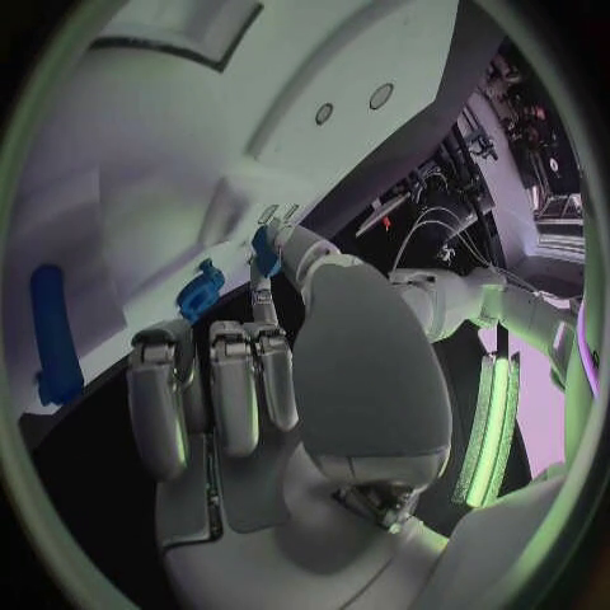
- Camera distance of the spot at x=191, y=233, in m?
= 0.103
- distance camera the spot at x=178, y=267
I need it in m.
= 0.122
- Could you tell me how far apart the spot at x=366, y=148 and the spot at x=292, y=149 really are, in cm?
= 11.0
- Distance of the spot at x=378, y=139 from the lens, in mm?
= 141
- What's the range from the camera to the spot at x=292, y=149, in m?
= 0.093
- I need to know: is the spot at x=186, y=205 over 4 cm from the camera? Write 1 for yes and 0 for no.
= 1
